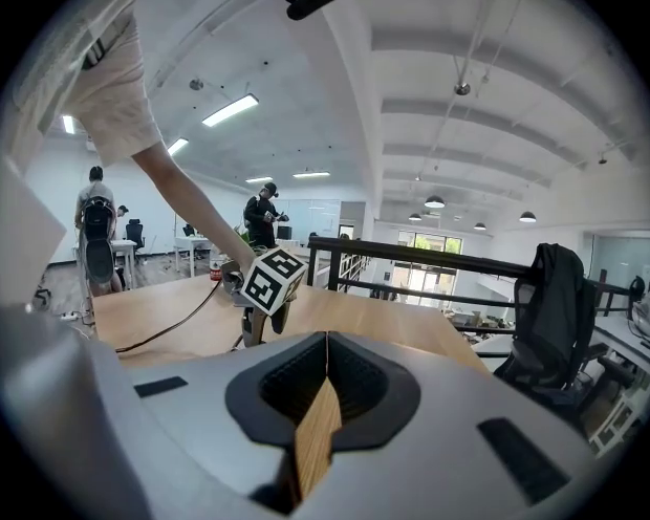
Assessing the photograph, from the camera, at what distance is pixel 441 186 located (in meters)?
5.115

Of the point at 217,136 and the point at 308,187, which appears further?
the point at 308,187

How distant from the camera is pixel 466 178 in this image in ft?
14.008

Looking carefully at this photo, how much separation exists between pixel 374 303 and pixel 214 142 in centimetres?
653.2

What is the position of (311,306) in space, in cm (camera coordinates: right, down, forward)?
(-5.5, 19.6, 65.2)

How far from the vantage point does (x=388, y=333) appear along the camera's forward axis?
0.494 metres

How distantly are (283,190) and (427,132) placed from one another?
19.011 feet

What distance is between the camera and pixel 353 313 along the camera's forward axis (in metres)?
0.625

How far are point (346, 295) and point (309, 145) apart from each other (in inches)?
211.50

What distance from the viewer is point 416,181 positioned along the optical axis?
5.477 metres

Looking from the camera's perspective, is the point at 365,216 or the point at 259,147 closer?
the point at 259,147

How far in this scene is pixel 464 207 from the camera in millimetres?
5587

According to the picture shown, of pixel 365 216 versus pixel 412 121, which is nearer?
pixel 412 121

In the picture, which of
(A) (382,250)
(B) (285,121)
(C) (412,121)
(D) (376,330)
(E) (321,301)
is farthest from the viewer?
(B) (285,121)

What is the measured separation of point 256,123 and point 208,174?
3.504 metres

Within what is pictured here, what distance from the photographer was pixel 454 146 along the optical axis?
3.045 m

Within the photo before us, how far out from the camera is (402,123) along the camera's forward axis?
2.821 m

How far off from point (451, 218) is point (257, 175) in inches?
366.86

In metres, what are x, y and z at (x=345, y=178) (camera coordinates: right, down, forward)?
(0.794, -3.159, 5.733)

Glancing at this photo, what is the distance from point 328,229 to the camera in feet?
21.143

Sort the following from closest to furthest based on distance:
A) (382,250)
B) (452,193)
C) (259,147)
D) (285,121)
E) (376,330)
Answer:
(376,330) < (382,250) < (285,121) < (259,147) < (452,193)

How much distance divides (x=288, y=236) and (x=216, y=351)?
251.58 inches

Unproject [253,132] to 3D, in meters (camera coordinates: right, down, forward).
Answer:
(-2.132, -3.752, 3.693)
